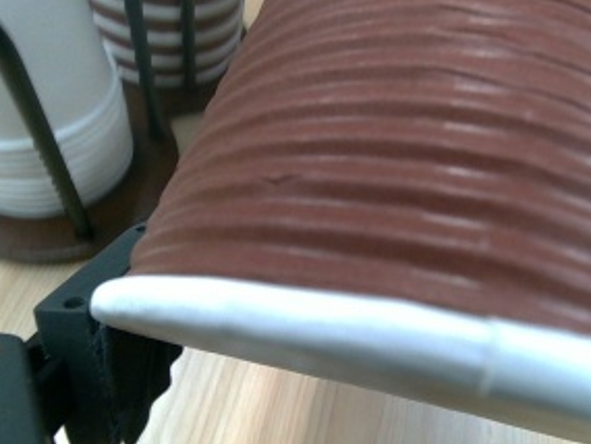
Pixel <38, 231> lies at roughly 20.6 cm from the camera.
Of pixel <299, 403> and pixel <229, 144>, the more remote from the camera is pixel <299, 403>.
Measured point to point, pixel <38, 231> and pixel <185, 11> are 12.0 cm apart.
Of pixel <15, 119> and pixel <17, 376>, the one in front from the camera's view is pixel <17, 376>.
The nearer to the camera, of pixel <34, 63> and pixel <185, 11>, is pixel <34, 63>.
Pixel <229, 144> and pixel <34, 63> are 12.6 cm apart.
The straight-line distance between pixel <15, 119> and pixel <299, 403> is 15.2 cm.
